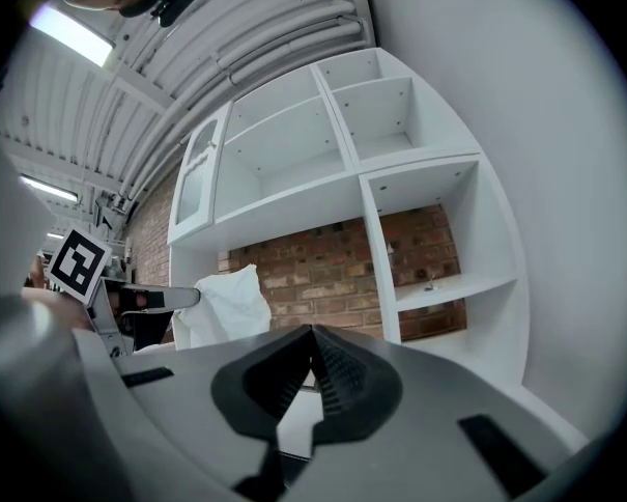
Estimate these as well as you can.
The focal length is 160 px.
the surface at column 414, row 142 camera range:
44 cm.
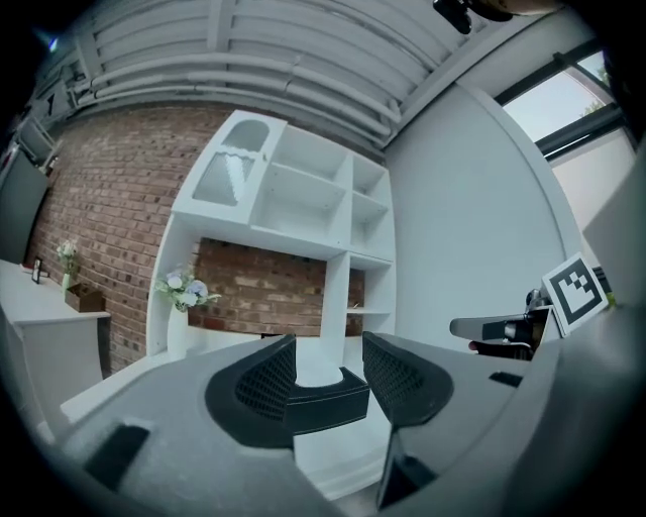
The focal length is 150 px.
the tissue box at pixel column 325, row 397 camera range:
25 cm.
